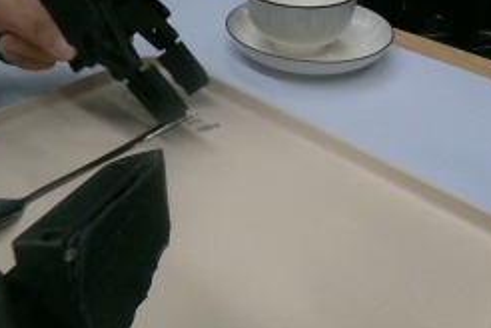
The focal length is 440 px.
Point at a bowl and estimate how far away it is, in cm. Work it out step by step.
Location: (302, 11)
Edge pixels: (250, 13), (352, 13)
Apparent size = 352 - 250 = 102 px
Actual size ≈ 9.9 cm
Depth = focal length · actual size / apparent size = 440 · 9.9 / 102 = 42.7 cm
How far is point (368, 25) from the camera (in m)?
0.486
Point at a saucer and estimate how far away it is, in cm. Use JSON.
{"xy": [364, 41], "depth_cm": 47.0}
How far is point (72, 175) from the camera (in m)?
0.301
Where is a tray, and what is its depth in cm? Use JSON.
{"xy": [340, 285], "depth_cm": 24.6}
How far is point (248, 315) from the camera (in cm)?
22.8
